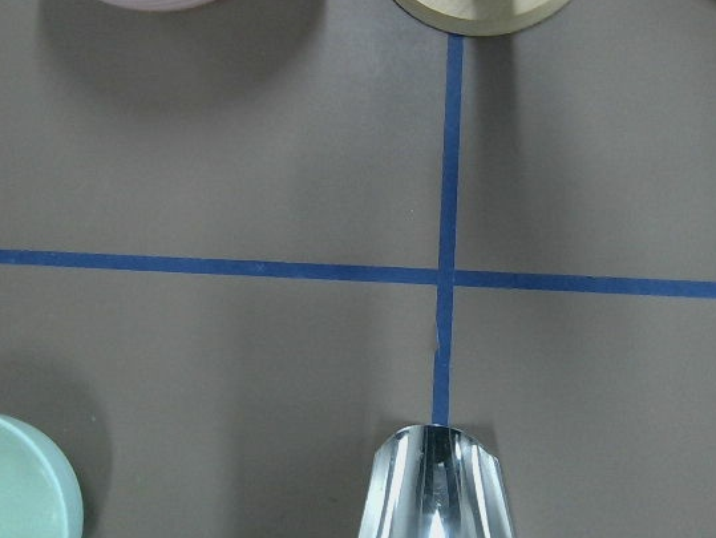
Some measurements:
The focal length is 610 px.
Let me know the depth of pixel <502, 93>. Reply in plain English. Answer: 39.0 cm or so.
Give me the range from the camera to pixel <338, 1>. Reply in plain English. Answer: Looks like 40.5 cm.
Distance of pixel <546, 165> from the lens? Reply in plain English. Answer: Approximately 38.3 cm.
Checking: how far is pixel <205, 136> from pixel <338, 1>? Reply in plain English. Answer: Around 12.6 cm, point to point.
How far is pixel <546, 165> away from pixel <169, 376>? Reply in plain English. Answer: Approximately 27.3 cm.
20 cm: is pixel <664, 185> farther than that from the camera? Answer yes or no. Answer: yes
